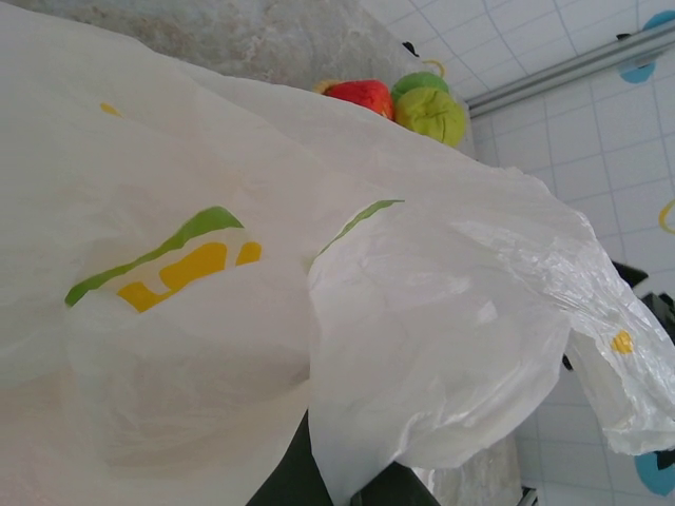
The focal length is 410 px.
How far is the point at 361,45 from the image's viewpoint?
500mm

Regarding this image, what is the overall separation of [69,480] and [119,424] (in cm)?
3.1

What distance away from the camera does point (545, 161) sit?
0.759 metres

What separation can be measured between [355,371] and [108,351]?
0.479 feet

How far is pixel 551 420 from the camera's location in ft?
2.361

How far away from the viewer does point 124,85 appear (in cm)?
22.3

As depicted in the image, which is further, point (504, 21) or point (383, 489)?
point (504, 21)

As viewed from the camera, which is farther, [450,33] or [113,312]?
[450,33]

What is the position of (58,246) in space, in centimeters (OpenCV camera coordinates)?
(-12.7, -0.4, 18.7)

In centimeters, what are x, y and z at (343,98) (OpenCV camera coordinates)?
(0.6, -13.8, 36.4)

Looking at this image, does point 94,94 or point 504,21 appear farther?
point 504,21

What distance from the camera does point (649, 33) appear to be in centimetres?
64.8

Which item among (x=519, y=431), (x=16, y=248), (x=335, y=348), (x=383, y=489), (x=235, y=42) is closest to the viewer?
(x=383, y=489)

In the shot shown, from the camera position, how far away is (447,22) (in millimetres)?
600

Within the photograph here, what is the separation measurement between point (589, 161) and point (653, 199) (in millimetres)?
116

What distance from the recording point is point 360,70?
488mm

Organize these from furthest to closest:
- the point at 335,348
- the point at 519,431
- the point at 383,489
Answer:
1. the point at 519,431
2. the point at 335,348
3. the point at 383,489

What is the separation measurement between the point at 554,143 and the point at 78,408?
2.669 ft

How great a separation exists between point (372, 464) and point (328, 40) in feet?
1.510

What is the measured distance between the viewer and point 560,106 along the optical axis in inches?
29.41

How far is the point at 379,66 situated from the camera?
1.734ft

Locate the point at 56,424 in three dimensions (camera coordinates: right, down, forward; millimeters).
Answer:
(-125, 75, 182)

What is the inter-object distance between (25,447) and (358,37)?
498mm
